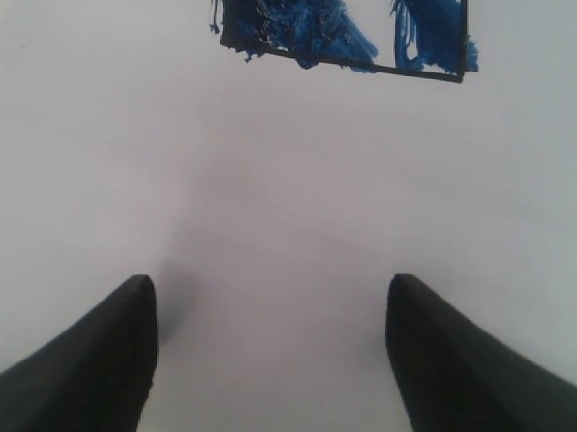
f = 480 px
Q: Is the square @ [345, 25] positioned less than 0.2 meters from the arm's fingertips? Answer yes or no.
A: yes
